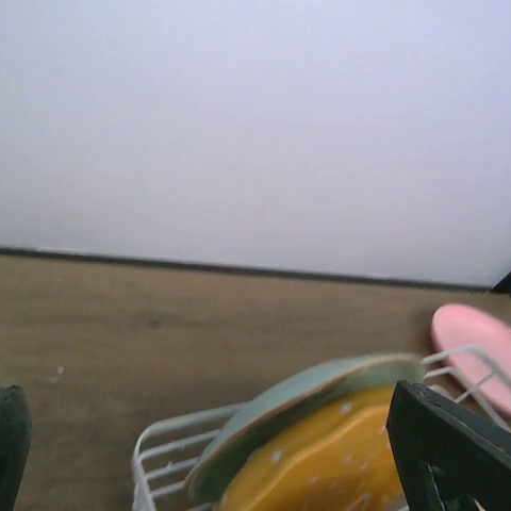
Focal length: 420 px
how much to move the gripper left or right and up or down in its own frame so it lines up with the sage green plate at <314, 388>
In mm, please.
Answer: The gripper should go 61 mm to the right and 94 mm down.
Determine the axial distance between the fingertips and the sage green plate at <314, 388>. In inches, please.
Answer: 4.4 in forward.
